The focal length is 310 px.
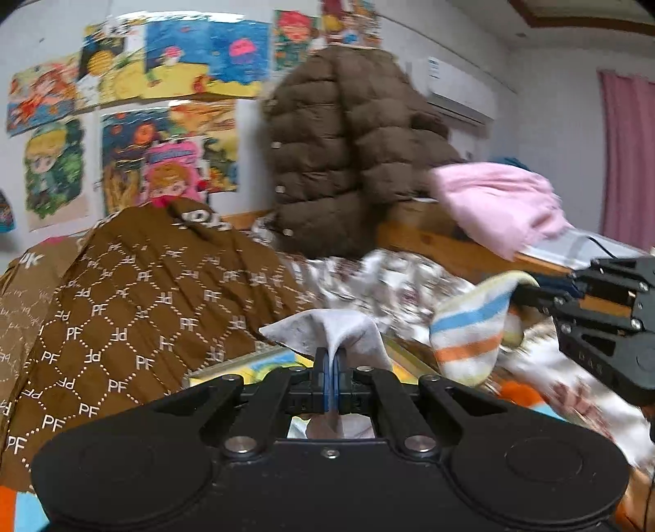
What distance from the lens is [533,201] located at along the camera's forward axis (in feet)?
1.93

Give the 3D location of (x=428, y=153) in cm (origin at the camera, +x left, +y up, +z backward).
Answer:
(-28.5, 38.8, -82.3)

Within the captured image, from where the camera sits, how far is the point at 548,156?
2111 millimetres

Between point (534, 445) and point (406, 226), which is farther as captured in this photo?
point (406, 226)

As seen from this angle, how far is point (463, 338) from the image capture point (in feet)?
0.68

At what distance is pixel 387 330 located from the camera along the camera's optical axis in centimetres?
59.6

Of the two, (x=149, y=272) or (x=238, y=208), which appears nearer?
(x=149, y=272)

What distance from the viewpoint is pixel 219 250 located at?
657mm

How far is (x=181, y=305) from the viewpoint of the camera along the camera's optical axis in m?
0.54

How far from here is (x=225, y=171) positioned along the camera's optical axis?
103.5 cm

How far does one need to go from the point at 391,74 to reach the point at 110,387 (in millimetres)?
968

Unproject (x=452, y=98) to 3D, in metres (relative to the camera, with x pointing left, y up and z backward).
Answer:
(-0.664, 1.024, -1.380)

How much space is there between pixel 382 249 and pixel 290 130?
1.417 ft

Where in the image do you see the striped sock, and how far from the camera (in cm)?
(471,336), 20.5 cm

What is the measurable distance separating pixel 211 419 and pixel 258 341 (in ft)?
1.77

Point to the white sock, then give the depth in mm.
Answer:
(340, 327), 149 mm

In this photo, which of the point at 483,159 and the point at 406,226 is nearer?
the point at 406,226

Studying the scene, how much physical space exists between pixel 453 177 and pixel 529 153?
99.37 inches

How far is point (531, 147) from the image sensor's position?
2222mm
